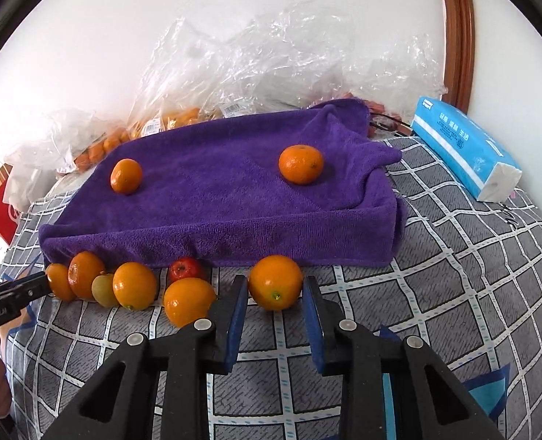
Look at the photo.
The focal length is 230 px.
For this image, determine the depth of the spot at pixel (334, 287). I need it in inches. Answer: 5.3 inches
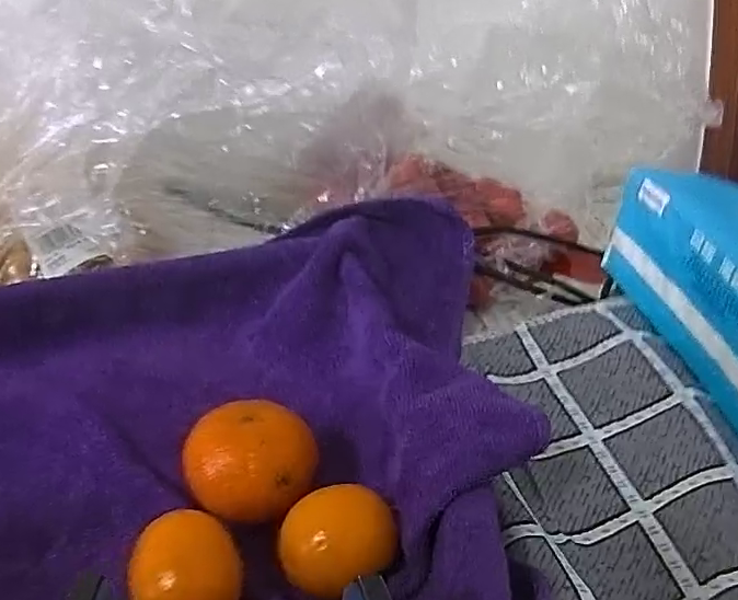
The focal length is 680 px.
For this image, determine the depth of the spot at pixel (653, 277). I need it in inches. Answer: 11.0 inches
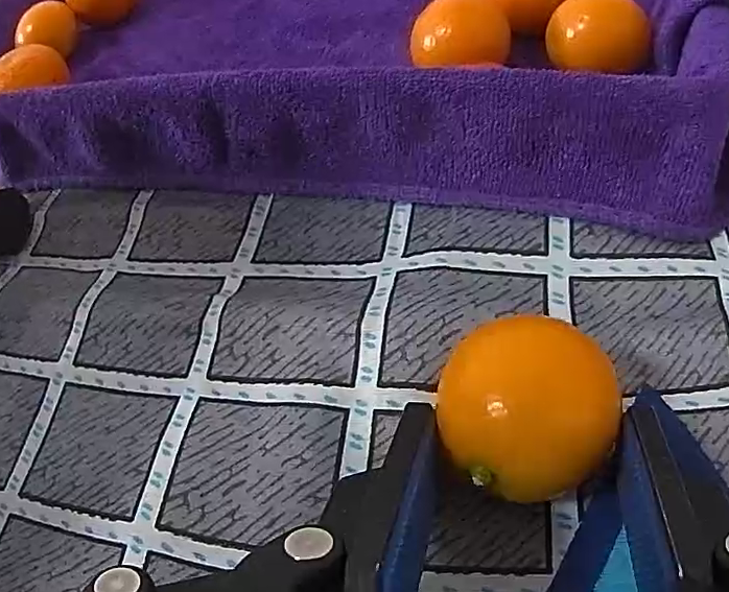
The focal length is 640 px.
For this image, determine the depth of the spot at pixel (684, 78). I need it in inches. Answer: 5.2 inches
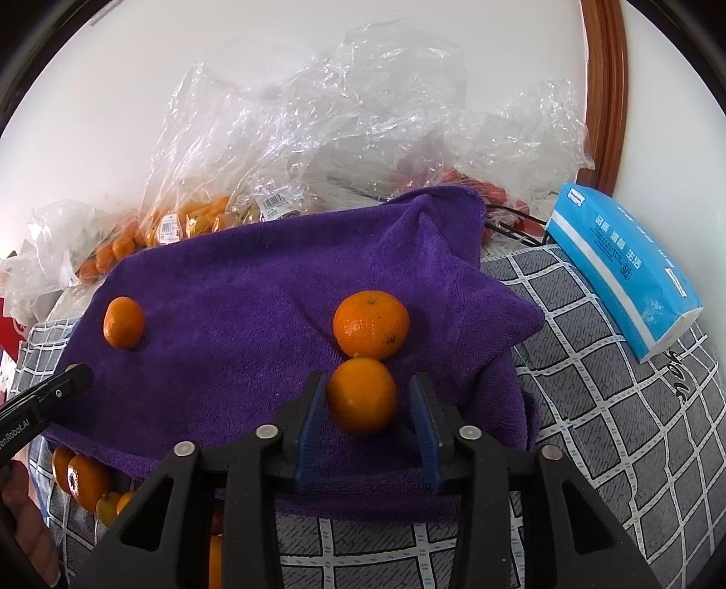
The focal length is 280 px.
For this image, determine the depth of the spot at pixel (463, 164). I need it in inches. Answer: 10.9 inches
